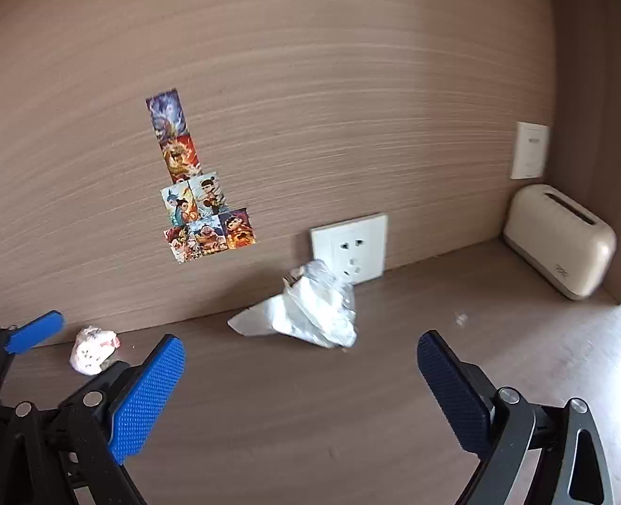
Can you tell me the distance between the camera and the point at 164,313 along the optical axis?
30.4 centimetres

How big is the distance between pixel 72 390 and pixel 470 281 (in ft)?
1.67

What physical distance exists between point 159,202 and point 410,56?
27.3cm

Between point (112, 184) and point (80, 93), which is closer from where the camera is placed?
point (80, 93)

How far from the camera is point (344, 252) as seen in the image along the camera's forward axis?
0.31m

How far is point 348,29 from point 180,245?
0.840ft

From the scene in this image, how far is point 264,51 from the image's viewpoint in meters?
0.19

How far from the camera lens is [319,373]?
0.824 ft

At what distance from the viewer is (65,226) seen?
212 mm

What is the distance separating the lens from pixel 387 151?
0.27 m

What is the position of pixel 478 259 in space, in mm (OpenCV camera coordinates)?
(234, 9, 356)

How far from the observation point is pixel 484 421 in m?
0.06

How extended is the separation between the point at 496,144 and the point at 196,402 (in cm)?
45.0

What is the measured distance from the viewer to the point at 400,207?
311mm

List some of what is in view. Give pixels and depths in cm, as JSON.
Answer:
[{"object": "wall socket", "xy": [351, 249], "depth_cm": 31.2}]

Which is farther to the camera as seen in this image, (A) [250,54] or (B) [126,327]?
(B) [126,327]

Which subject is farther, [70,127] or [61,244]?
[61,244]

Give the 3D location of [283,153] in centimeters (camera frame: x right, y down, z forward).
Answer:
(-2.3, -8.8, 24.5)
